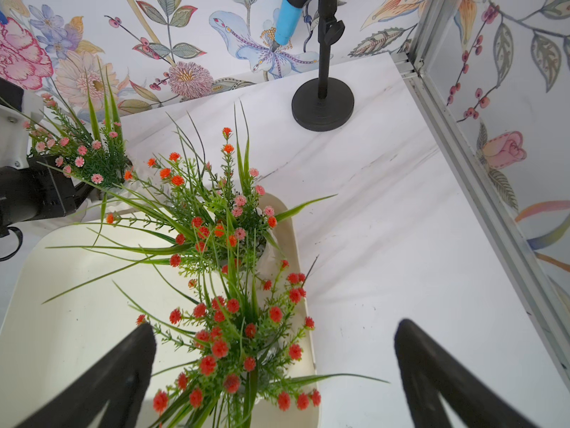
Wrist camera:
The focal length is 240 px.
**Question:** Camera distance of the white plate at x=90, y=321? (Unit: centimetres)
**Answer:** 33.6 centimeters from the camera.

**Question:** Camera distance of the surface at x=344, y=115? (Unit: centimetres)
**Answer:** 41.5 centimeters from the camera.

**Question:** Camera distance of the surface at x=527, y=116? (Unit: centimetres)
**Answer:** 33.2 centimeters from the camera.

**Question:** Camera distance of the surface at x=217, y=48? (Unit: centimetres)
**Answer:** 42.2 centimeters from the camera.

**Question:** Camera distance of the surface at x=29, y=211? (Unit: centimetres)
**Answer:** 23.9 centimeters from the camera.

